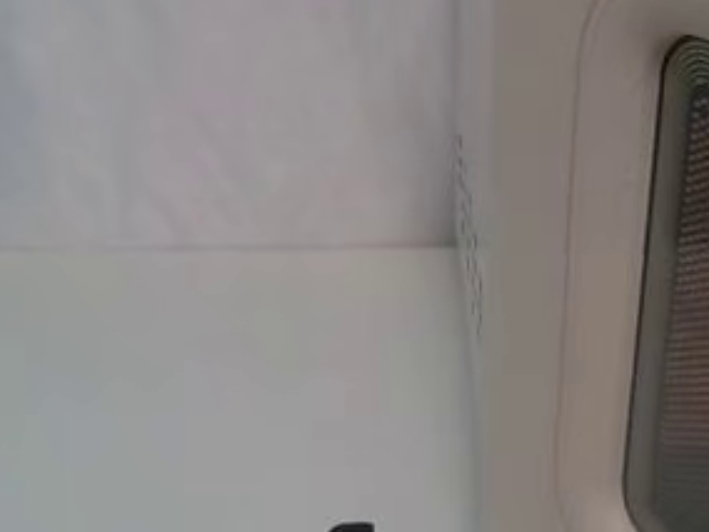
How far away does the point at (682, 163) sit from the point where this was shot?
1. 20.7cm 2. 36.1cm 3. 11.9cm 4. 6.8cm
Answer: 1.
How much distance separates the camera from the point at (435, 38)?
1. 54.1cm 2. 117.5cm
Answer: 1.
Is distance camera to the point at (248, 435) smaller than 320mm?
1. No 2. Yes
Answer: 1.
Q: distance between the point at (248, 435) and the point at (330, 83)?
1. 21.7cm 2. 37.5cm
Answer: 1.
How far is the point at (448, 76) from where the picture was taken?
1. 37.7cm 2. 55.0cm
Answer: 2.
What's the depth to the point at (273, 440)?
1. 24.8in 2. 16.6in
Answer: 2.
